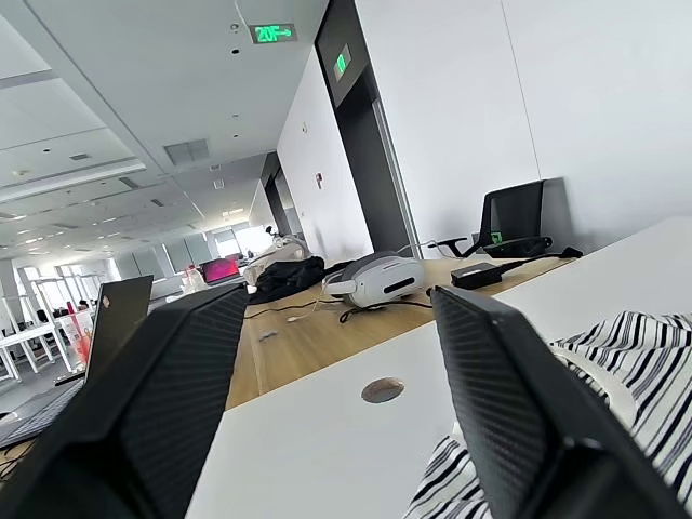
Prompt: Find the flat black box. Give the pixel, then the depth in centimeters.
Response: (481, 273), 74.5 cm

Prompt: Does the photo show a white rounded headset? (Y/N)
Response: Y

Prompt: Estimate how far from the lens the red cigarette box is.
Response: I'd need a view that shows the red cigarette box, and this one doesn't.

